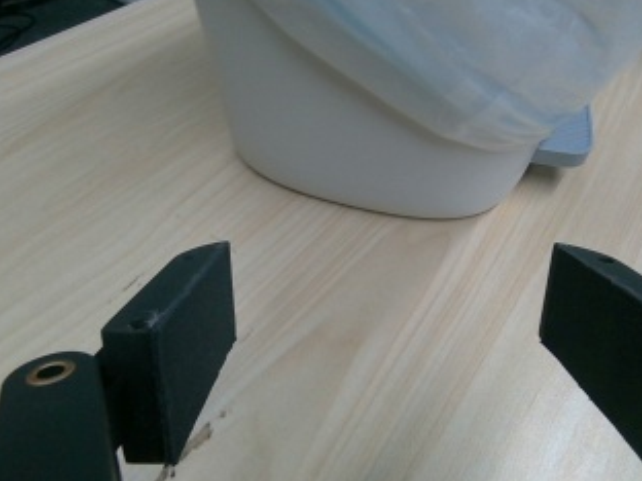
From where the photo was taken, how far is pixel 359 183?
23.3 centimetres

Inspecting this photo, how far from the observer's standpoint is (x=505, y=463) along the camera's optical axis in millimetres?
169

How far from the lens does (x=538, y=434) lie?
6.88 inches

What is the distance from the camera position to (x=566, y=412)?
0.179 metres

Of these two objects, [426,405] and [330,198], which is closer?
[426,405]

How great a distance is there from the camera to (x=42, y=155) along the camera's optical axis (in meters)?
0.287

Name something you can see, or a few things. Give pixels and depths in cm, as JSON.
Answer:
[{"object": "thin plastic liner", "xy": [459, 56], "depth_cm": 15.0}]

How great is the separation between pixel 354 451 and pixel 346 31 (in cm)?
15.7

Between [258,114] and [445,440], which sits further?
[258,114]

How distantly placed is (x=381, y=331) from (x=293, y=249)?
0.064m

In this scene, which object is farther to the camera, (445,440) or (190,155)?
(190,155)

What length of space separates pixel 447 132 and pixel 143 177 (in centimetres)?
18.1

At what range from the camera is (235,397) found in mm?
187

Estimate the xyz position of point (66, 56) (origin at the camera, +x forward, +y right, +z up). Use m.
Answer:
(0.362, -0.199, 0.145)

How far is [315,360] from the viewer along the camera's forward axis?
19.6 centimetres

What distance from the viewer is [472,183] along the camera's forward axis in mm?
222

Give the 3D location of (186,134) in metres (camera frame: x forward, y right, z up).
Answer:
(0.297, -0.087, 0.069)

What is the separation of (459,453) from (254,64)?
0.612 feet
